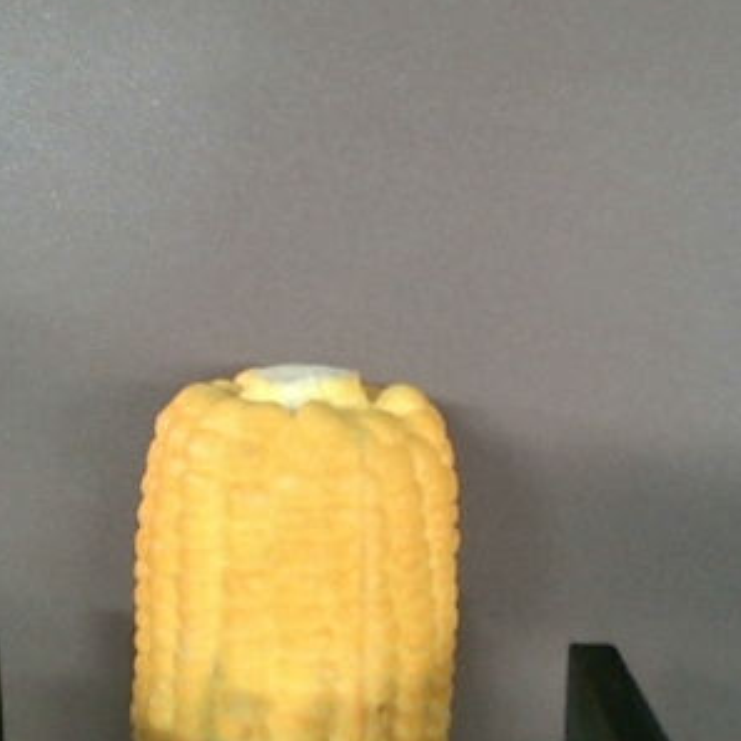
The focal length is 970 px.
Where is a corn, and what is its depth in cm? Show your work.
Pixel: (295, 607)
Edges: (135, 636), (455, 636)
Size in pixels = 455 - 135 = 320 px
Physical size ≈ 4.9 cm
Distance from the camera = focal length * physical size / size in pixels = 970 * 4.9 / 320 = 14.9 cm
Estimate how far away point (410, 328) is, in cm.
17.8
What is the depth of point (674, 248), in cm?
17.6
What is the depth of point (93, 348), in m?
0.180
